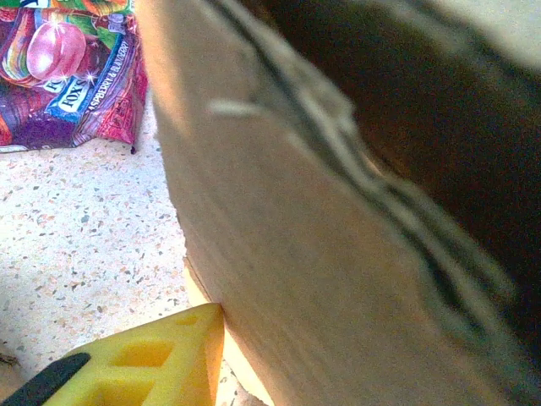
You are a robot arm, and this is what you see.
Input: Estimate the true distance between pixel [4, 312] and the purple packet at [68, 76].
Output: Best guess: 5.4 in.
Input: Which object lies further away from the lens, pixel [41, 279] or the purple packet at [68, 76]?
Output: The farther one is the purple packet at [68, 76].
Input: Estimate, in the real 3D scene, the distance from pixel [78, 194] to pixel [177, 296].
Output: About 3.5 in.
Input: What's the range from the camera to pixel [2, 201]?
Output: 7.3 in.
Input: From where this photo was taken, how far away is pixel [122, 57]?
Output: I'd say 8.8 in.
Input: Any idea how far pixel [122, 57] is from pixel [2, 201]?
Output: It's about 4.6 in.
